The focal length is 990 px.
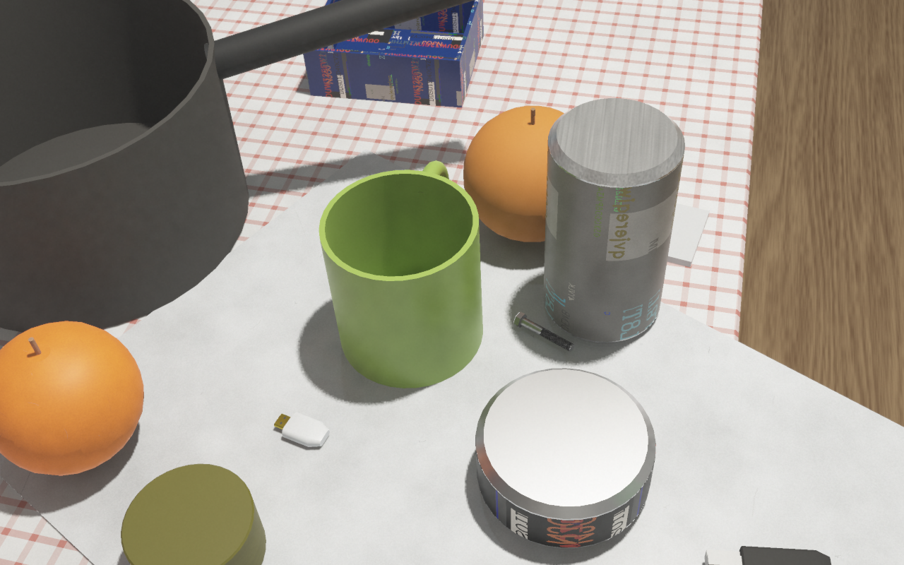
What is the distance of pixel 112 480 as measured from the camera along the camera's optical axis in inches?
19.82

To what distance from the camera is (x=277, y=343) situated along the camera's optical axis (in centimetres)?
56.0

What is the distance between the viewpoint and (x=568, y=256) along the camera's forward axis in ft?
1.665

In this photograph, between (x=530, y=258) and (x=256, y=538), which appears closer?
(x=256, y=538)

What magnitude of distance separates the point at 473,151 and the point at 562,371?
15.0cm

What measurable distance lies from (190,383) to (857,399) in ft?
3.819

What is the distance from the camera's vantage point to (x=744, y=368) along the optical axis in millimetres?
532

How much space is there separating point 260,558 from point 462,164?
30.1 centimetres

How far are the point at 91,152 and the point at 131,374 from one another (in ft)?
0.812

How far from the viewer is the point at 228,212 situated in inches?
23.60

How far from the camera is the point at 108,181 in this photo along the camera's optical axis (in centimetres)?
50.8

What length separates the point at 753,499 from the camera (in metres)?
0.479

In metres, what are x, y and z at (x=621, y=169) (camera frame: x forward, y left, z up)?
(0.462, -0.079, 0.053)

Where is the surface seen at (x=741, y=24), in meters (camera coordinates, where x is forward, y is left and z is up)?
(0.756, -0.220, 0.196)

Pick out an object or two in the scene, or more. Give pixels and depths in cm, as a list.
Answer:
- can (609, 217): 47.5 cm

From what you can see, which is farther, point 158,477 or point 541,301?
point 541,301

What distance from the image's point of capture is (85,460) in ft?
1.565

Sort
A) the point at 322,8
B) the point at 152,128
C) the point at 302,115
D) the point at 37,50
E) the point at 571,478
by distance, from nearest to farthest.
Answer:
the point at 571,478, the point at 152,128, the point at 322,8, the point at 37,50, the point at 302,115
